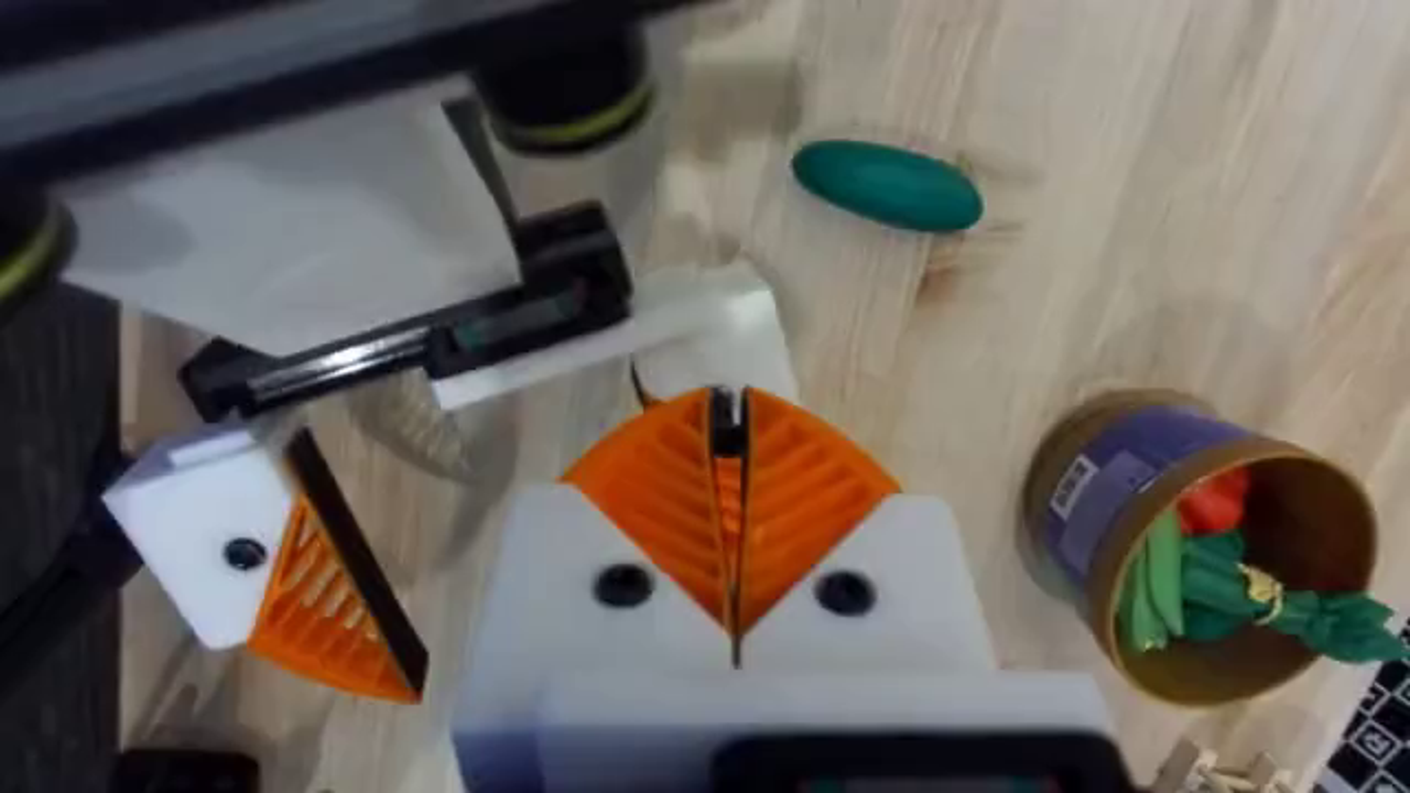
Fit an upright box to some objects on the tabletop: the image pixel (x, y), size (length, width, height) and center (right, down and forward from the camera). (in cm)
green oval object: [897, 188]; [8.4, 3.2, 3.1]; [8.1, -9.8, 36.6] cm

